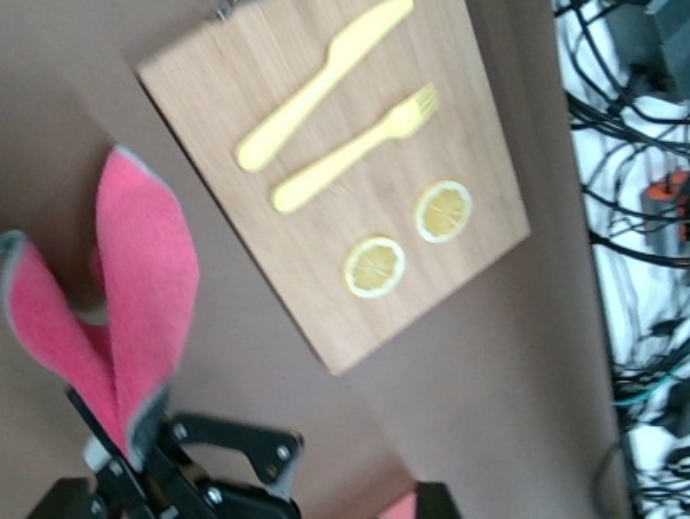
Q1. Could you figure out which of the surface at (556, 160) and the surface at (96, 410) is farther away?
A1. That's the surface at (556, 160).

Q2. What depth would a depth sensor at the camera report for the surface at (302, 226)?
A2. I'd estimate 0.513 m.

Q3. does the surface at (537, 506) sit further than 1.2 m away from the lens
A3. nope

